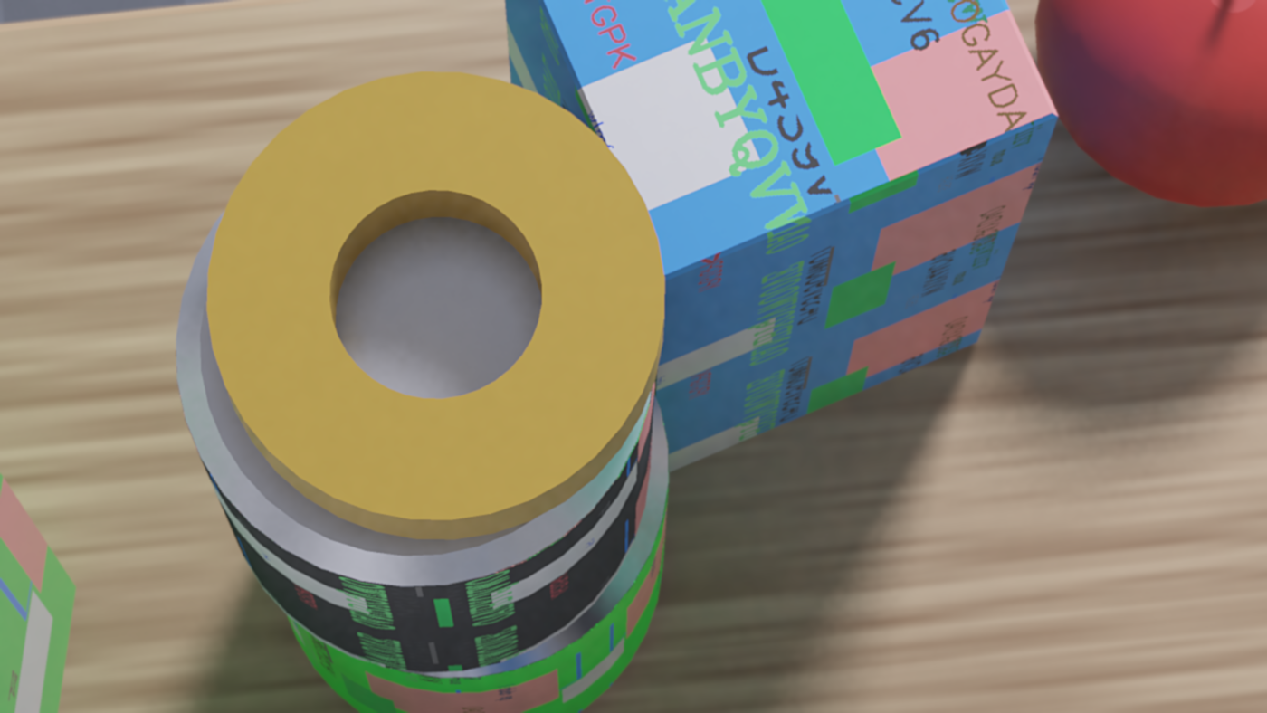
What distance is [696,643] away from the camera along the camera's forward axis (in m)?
1.036

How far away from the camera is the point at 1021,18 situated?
41.74 inches

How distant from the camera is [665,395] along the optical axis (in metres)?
0.957

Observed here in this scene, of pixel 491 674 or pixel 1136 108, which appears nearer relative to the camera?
pixel 491 674

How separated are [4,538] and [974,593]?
0.209 meters

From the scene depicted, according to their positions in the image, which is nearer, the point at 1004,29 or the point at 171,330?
the point at 1004,29

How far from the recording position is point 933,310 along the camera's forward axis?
99.0 cm

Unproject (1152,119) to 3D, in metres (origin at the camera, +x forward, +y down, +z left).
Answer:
(1.003, -0.044, -0.097)

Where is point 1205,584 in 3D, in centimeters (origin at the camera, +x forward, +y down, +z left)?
(103.9, 4.4, -11.1)

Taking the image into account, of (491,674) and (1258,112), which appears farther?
(1258,112)

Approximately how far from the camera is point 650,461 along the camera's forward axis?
0.910 meters

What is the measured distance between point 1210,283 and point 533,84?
176mm

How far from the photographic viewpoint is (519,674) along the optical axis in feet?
3.073

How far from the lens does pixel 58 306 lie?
104.8 centimetres

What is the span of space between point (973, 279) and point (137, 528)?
177 millimetres

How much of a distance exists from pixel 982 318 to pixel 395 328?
0.223m

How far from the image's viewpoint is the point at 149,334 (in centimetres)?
104.7

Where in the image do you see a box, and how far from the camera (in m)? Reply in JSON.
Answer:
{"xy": [802, 183], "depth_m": 0.857}
